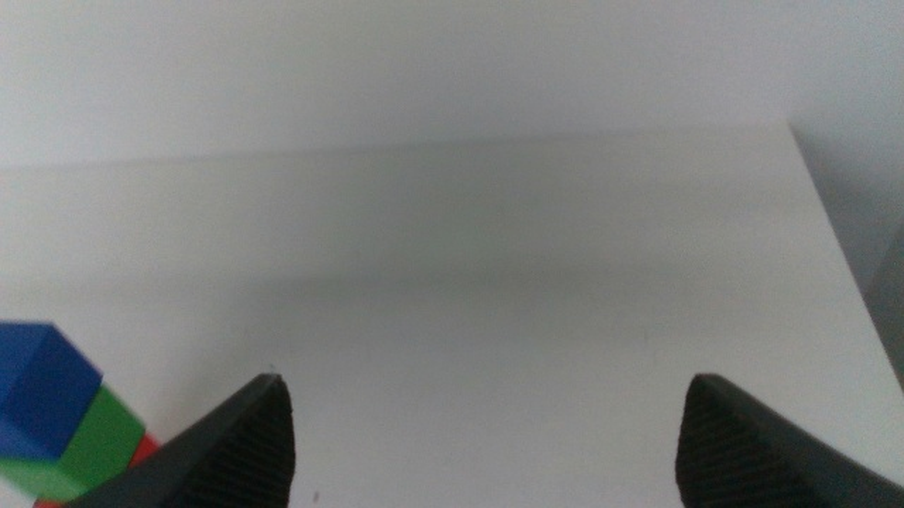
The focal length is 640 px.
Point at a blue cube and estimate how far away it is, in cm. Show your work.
Position in the image: (48, 376)
Opposite edges: (50, 325), (50, 459)
Apparent span = 459 - 325 = 134 px
Physical span ~ 6.8 cm
Distance from the camera = focal length * physical span / apparent span = 640 * 6.8 / 134 = 32.5 cm
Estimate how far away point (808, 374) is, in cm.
41.9
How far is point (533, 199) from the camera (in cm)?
57.3
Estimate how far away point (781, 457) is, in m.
0.086
